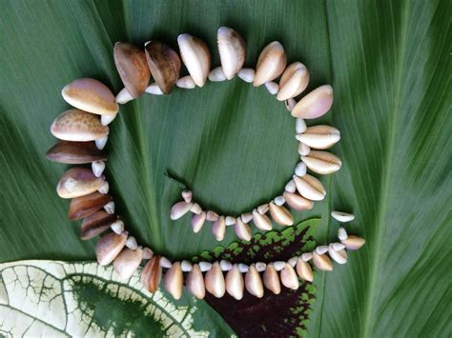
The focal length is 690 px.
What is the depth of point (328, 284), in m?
0.362
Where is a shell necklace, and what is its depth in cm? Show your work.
Location: (166, 81)
Endpoints: (63, 95), (363, 244)
Span in pixels = √((363 − 63)² + (244 − 95)²) = 335 px
Physical span ≈ 15.5 cm
Distance = focal length × physical span ÷ span in pixels = 690 × 15.5 ÷ 335 = 31.9 cm
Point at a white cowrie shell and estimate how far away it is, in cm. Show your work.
Location: (195, 57)
Endpoints: (185, 33), (204, 83)
Span in pixels = √((204 − 185)² + (83 − 33)²) = 53 px
Physical span ≈ 2.3 cm
Distance = focal length × physical span ÷ span in pixels = 690 × 2.3 ÷ 53 = 29.9 cm
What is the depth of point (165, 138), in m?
0.327
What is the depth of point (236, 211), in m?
0.348
